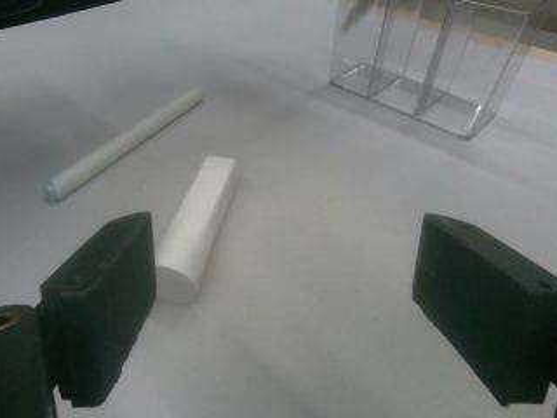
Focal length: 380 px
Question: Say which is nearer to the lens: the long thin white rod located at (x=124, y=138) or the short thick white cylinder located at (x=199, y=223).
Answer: Pretty sure it's the short thick white cylinder.

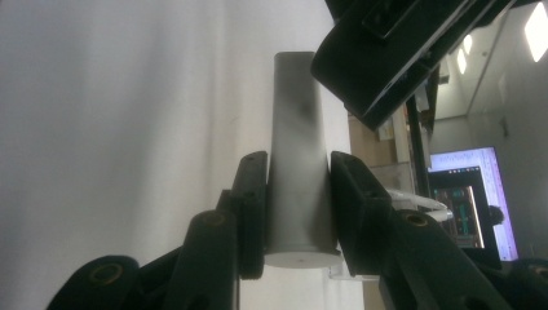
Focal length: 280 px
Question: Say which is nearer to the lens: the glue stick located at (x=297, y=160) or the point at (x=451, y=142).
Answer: Pretty sure it's the glue stick located at (x=297, y=160).

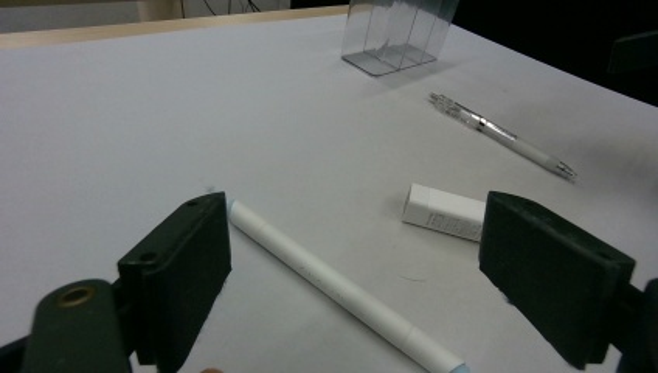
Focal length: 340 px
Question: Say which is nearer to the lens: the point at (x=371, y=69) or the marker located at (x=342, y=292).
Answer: Pretty sure it's the marker located at (x=342, y=292).

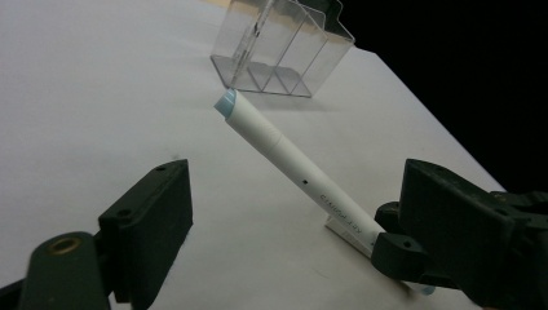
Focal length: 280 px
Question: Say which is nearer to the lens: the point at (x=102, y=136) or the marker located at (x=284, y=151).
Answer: Pretty sure it's the marker located at (x=284, y=151).

